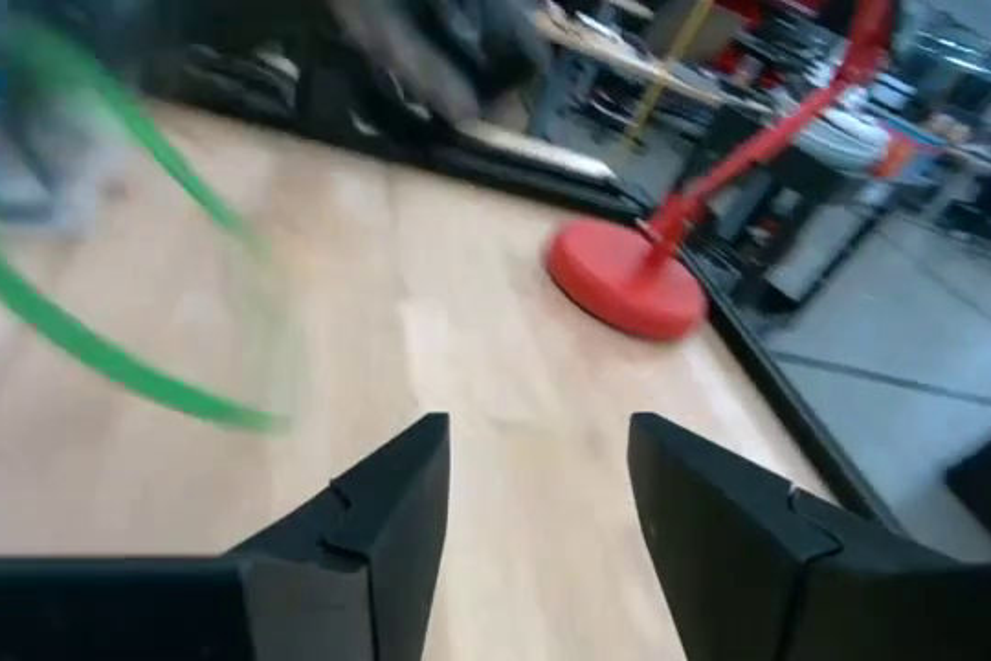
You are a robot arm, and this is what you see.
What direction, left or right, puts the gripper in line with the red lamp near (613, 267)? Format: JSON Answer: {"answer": "right"}
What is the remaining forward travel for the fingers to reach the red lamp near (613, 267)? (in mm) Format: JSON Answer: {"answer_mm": 391}
